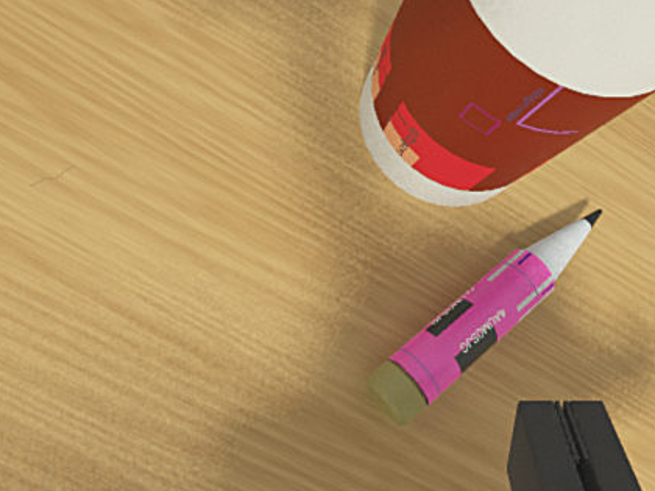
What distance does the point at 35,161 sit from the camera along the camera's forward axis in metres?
0.147

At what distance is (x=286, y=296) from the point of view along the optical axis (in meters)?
0.149

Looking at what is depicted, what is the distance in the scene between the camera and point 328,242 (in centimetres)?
15.4

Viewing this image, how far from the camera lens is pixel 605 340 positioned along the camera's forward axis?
16.1 centimetres

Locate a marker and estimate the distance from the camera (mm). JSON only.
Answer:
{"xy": [473, 324], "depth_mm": 140}

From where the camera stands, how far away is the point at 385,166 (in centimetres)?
15.7

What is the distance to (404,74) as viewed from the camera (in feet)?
0.406

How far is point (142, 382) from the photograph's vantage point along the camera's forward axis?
0.459 feet

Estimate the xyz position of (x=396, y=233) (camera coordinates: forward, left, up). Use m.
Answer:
(0.158, -0.020, 0.004)

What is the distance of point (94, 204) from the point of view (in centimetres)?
14.7
